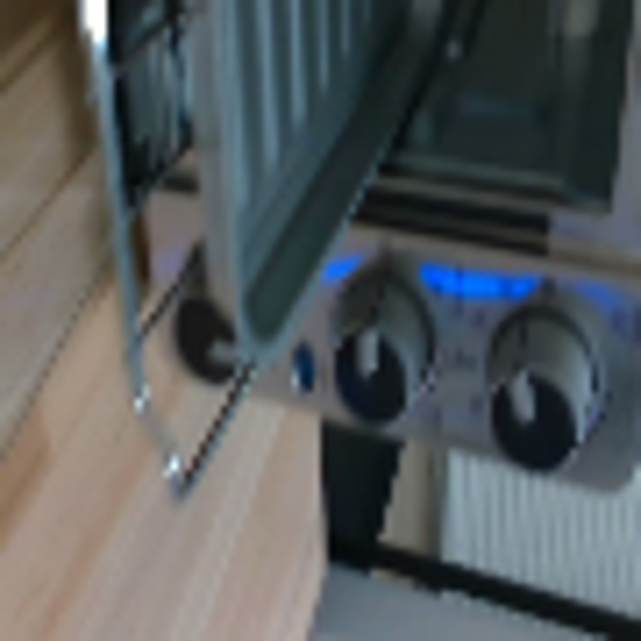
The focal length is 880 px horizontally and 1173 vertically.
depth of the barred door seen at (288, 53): 24.9 cm
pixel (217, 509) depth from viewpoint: 50.0 cm
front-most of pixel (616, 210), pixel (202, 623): pixel (616, 210)
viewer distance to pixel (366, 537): 90.7 cm
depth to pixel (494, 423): 31.1 cm
